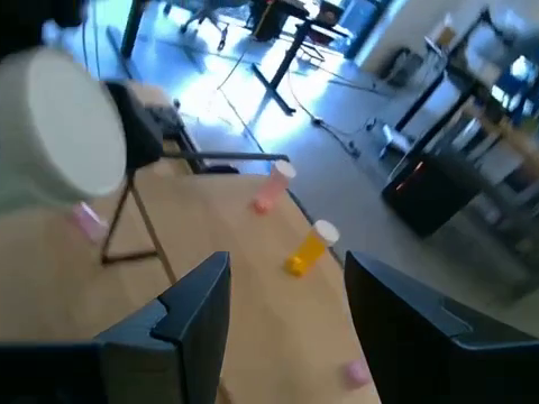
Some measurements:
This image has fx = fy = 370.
Work out the vector from the gripper's fingertips to the pink bottle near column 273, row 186, giving x, y, z in centimetres along the camera axes x right, y down, z forward. -> (0.4, -3.6, 28.8)
